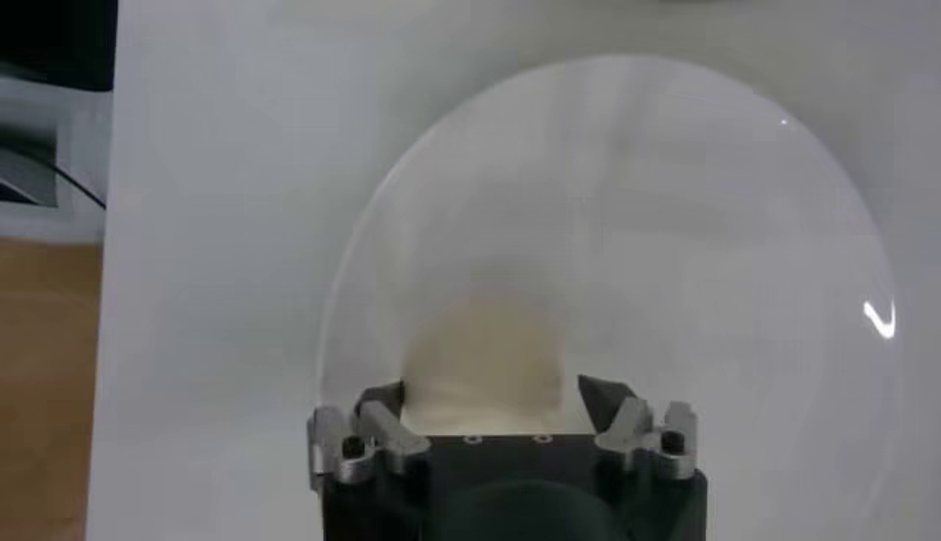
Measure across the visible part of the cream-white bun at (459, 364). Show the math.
Actual size ~ 8.3 cm
Endpoints: (403, 364), (563, 364)
Size in pixels = 563 - 403 = 160 px
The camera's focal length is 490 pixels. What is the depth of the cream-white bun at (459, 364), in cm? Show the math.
Depth = focal length * actual size / size in pixels = 490 * 8.3 / 160 = 25.4 cm
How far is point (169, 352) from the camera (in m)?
0.227
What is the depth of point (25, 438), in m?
0.834
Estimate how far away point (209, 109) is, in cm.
22.7
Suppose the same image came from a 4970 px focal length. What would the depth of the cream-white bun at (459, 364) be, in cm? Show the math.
Depth = focal length * actual size / size in pixels = 4970 * 8.3 / 160 = 257.8 cm
